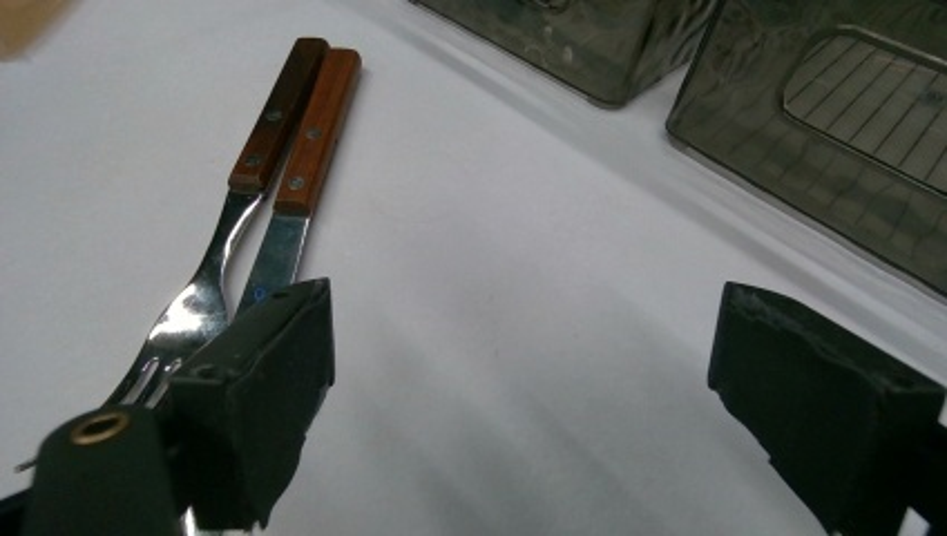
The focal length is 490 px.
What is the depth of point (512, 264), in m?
0.16
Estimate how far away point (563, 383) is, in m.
0.14
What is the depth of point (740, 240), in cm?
17.4
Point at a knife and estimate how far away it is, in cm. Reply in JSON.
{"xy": [273, 269], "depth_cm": 15.3}
